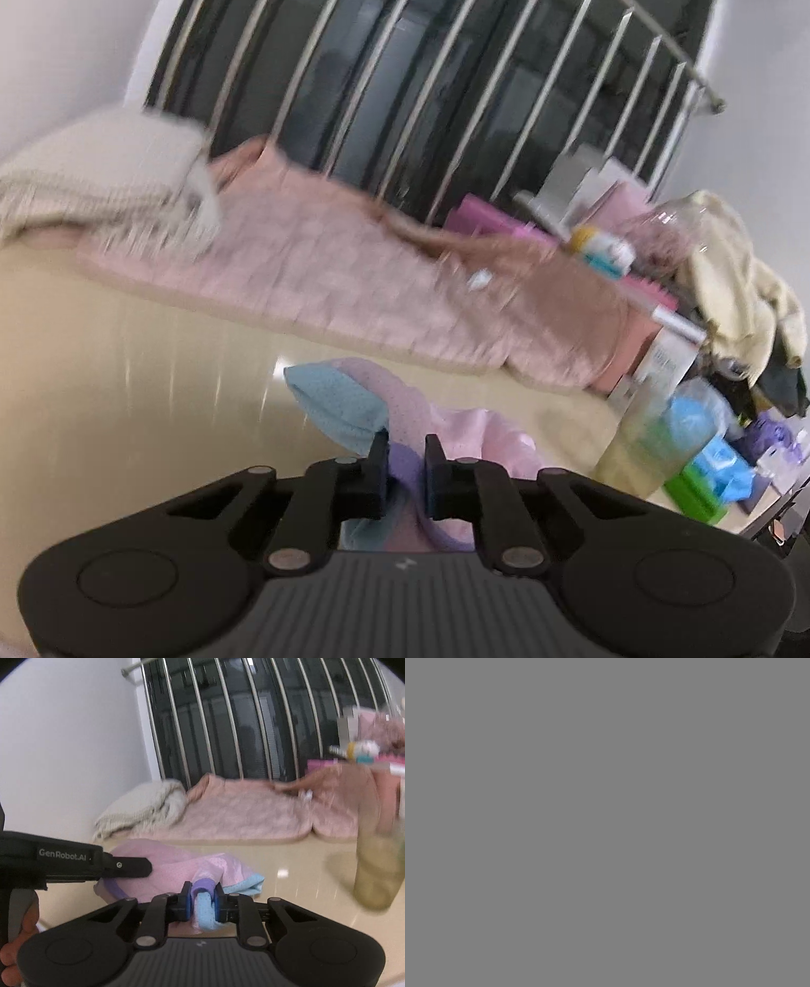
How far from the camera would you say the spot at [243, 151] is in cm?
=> About 68.4 cm from the camera.
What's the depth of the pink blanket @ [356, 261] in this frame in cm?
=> 58.2 cm from the camera.
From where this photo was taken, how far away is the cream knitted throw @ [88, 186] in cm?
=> 31.5 cm, roughly.
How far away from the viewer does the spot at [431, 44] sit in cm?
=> Looks like 73.3 cm.
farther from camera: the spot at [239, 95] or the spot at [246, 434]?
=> Probably the spot at [239, 95].
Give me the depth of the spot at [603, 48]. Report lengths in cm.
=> The depth is 78.8 cm.
